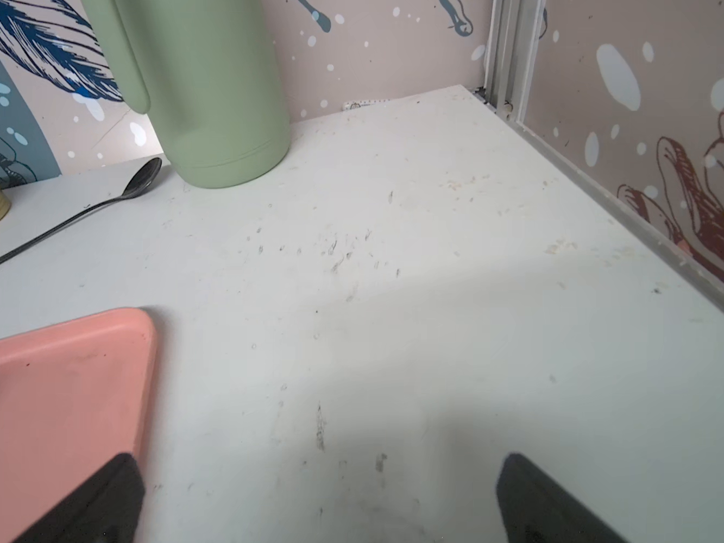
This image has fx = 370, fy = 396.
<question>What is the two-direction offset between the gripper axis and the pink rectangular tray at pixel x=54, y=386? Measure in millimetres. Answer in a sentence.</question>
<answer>Shift 169mm to the left and 81mm down.</answer>
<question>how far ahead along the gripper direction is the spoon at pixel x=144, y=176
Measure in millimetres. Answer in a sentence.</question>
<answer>It's 330mm.</answer>
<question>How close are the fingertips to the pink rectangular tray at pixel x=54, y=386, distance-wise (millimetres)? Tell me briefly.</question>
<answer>218mm away.</answer>
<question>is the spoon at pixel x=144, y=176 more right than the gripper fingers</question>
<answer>no</answer>
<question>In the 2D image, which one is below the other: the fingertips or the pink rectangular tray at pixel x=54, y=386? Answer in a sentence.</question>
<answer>In the 2D image, the fingertips are below the pink rectangular tray at pixel x=54, y=386.</answer>
